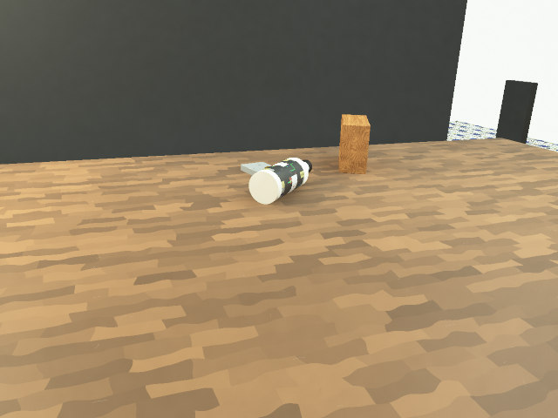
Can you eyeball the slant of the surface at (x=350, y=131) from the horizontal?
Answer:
Roughly 90°
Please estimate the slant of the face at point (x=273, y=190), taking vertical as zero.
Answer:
Roughly 0°
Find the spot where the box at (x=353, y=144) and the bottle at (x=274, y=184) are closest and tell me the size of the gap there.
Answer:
Roughly 10.3 centimetres
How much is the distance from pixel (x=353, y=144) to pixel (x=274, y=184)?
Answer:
Roughly 30.5 centimetres
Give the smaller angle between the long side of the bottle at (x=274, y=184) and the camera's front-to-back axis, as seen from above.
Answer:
Roughly 27°
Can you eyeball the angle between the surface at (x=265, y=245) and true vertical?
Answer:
Roughly 90°
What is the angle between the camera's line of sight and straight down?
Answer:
Roughly 71°
